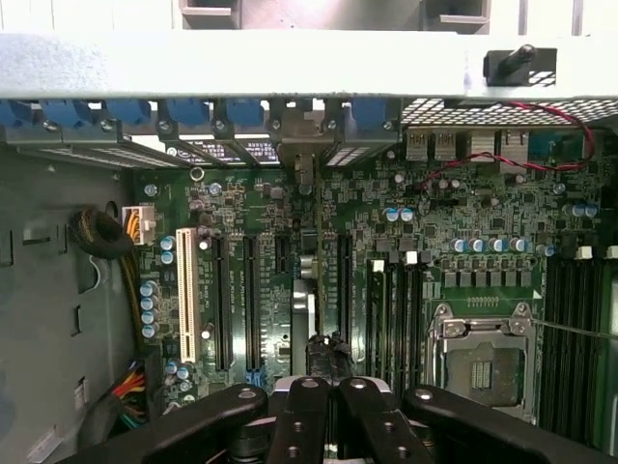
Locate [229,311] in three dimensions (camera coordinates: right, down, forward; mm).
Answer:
(-53, 50, 253)

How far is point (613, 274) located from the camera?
0.26 m

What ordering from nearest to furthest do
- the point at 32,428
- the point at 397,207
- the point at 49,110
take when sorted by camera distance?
the point at 49,110 < the point at 32,428 < the point at 397,207

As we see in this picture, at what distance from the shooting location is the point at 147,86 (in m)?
0.10

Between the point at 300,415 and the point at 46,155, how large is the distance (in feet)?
0.50

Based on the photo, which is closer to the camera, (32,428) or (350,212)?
(32,428)

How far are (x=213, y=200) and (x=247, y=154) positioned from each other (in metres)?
0.07

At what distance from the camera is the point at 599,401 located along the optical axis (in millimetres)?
265

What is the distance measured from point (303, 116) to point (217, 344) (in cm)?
17.3

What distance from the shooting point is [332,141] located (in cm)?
14.1

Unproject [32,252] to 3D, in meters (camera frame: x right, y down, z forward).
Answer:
(-0.118, 0.007, 0.161)

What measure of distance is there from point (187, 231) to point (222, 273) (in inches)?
1.40

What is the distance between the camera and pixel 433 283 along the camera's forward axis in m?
0.26

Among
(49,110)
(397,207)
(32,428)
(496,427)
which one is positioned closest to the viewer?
(496,427)

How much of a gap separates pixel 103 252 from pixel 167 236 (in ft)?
0.19

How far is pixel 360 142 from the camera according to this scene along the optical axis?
14.3cm

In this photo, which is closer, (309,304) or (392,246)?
(309,304)

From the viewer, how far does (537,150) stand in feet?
0.81

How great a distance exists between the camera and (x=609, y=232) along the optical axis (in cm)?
25.7

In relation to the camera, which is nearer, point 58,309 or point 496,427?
point 496,427

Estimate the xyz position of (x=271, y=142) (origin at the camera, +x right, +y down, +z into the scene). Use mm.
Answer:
(-14, -37, 148)

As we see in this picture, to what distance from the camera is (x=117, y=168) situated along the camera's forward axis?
0.23m

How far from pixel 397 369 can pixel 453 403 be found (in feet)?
0.56
